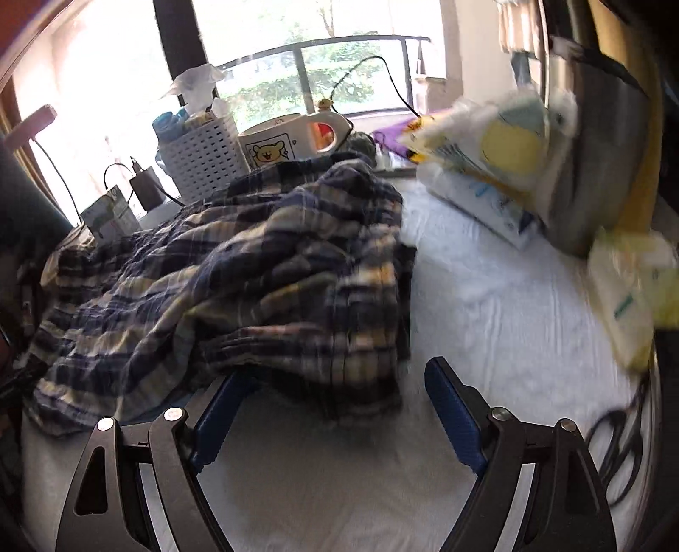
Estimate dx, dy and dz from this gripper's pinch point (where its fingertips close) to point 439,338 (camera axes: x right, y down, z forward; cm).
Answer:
(5.4, -1.1, 0.5)

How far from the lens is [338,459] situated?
0.102m

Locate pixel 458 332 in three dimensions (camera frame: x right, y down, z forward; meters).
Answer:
(0.068, 0.023, 0.134)

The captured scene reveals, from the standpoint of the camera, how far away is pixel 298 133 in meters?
0.274

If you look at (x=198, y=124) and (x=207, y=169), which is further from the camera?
(x=207, y=169)

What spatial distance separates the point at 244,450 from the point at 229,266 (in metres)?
0.092

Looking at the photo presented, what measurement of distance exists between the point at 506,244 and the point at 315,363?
0.169m

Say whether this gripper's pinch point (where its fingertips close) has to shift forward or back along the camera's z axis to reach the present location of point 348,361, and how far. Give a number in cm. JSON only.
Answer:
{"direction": "back", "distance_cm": 4.1}

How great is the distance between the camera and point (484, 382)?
111 mm

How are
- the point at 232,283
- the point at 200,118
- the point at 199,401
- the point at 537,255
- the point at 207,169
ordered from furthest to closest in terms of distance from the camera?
the point at 207,169 > the point at 200,118 > the point at 537,255 > the point at 232,283 > the point at 199,401

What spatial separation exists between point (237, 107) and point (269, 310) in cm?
192.2

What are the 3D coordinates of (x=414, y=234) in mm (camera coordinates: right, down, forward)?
(60, -44, 195)

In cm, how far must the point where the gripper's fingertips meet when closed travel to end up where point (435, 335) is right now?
5.4

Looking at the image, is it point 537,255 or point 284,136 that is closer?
point 537,255

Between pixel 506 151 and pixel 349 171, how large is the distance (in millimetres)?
120

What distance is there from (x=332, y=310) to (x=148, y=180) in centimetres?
39.8

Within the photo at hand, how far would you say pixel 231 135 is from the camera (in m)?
0.259

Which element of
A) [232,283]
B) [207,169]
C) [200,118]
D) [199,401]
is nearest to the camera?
[199,401]

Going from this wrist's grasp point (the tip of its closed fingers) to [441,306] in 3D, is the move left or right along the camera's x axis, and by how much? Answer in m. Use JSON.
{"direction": "right", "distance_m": 0.061}

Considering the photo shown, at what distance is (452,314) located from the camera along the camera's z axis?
14.2 cm

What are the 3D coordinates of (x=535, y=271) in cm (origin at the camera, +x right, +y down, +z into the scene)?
(14.0, -1.4, 14.6)

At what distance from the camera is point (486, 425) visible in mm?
63

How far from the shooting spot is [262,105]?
55.68 inches

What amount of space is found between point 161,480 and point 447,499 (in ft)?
0.354

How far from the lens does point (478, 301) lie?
143mm

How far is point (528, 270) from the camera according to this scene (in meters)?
0.148

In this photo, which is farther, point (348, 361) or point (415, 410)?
point (415, 410)
